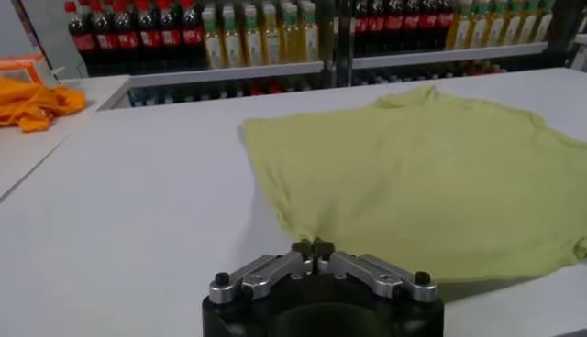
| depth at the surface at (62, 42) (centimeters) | 104 |
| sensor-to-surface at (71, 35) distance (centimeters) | 98 |
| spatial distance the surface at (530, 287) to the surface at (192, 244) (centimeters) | 33 |
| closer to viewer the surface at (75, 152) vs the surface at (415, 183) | surface at (415, 183) |
